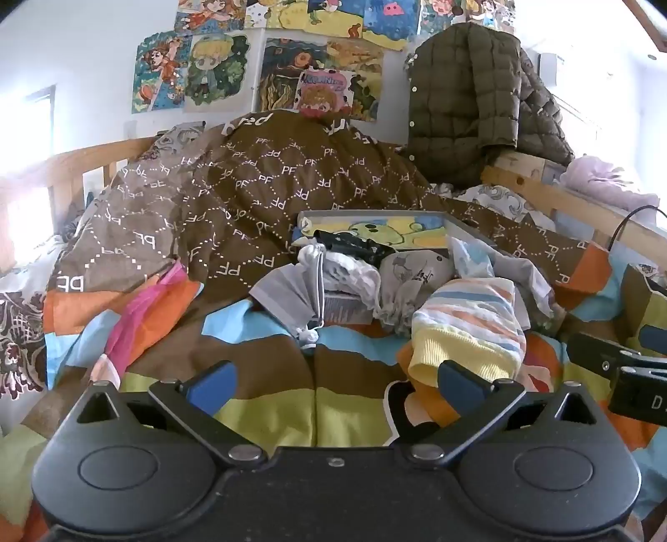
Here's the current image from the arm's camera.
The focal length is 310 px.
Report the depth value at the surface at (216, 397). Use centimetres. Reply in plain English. I'd say 11.1 centimetres.
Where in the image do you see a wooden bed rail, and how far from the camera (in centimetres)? (563, 200), 60.8 centimetres
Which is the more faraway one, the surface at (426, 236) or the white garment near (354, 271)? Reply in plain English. Probably the surface at (426, 236).
